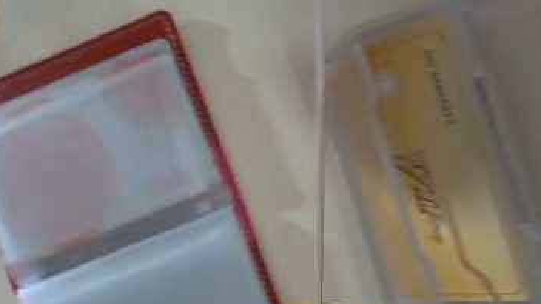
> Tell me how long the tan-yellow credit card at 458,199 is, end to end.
9.1 centimetres
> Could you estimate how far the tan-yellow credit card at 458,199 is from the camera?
19.4 centimetres
